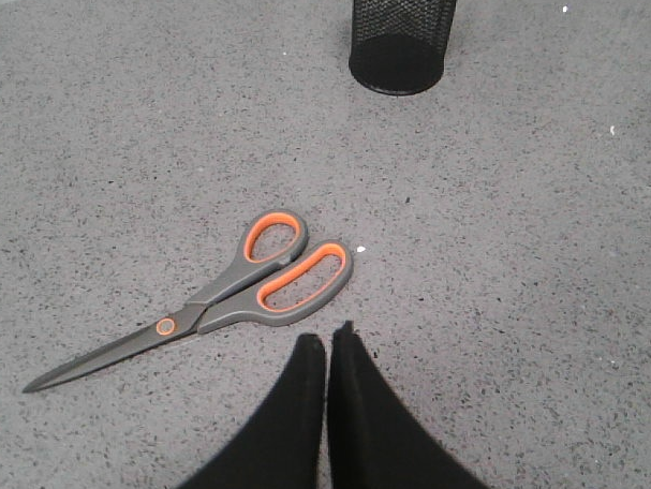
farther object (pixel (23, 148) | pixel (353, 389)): pixel (23, 148)
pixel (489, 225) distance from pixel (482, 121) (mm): 101
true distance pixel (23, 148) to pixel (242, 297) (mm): 220
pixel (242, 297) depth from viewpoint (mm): 321
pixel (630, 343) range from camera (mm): 316
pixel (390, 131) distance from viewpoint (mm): 410
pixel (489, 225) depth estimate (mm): 362
